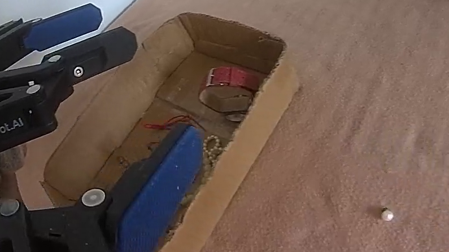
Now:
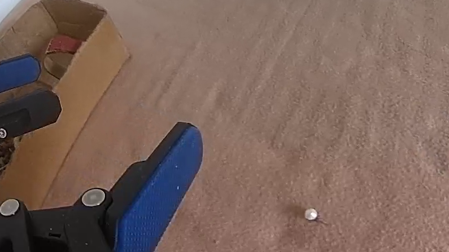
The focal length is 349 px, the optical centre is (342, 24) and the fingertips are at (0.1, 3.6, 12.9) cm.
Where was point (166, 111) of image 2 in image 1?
[362, 154]
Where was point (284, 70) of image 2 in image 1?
out of view
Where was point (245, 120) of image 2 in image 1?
out of view
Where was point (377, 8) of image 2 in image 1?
out of view
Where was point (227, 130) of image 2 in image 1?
[434, 175]
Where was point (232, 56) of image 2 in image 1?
[425, 95]
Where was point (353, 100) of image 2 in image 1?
out of view
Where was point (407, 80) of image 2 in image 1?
out of view
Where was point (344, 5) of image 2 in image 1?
out of view
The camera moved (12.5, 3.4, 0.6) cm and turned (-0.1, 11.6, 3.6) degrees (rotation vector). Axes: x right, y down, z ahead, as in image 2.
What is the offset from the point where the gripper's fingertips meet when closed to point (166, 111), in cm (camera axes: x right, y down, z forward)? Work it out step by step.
In image 1: (362, 154)
Lens distortion: too large to triangulate
Estimated depth ≈ 28.1 cm
Right of the camera ≈ -16.0 cm
Down from the camera ≈ 7.9 cm
From the fingertips = (right, down, depth) − fingertips = (-16.0, 7.9, 28.1) − (0.1, 3.6, 12.9) = (-16.1, 4.3, 15.2) cm
Between the fingers? no
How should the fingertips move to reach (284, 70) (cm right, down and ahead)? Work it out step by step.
In image 1: out of view, so can't triangulate
Estimated depth ≈ 31.6 cm
Right of the camera ≈ -5.4 cm
Down from the camera ≈ 4.3 cm
From the fingertips = (right, down, depth) − fingertips = (-5.4, 4.3, 31.6) − (0.1, 3.6, 12.9) = (-5.5, 0.7, 18.7) cm
Between the fingers? no
